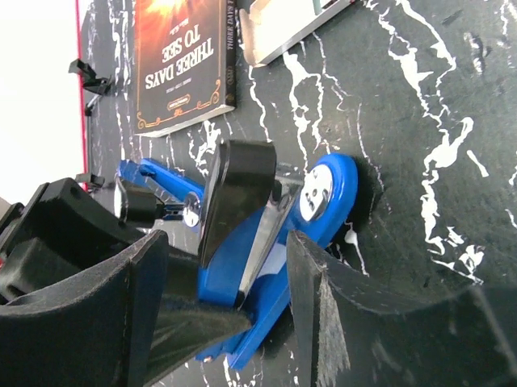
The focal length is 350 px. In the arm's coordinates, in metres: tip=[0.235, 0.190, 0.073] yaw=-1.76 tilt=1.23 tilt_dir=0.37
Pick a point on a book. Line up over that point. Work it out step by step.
Book: pixel (184, 28)
Going straight down, the gripper lands at: (249, 237)
Gap right in the picture ≈ -0.138 m
Gap up in the picture ≈ 0.168 m
Picture right, in the arm's axes = (cos(yaw), sin(yaw)) = (cos(-1.76), sin(-1.76)) = (-0.188, -0.982)
Picture up, in the arm's axes = (-sin(yaw), cos(yaw)) = (0.982, -0.188)
Move = gap right × picture right + gap up × picture up = -0.138 × (-0.188, -0.982) + 0.168 × (0.982, -0.188) = (0.191, 0.104) m
Goal = tip + move = (0.235, 0.190) + (0.191, 0.104) = (0.426, 0.294) m
Distance to move = √(0.191² + 0.104²) = 0.217 m
Lined up before moving (within 0.02 m)? 0.217 ≥ 0.02, so no
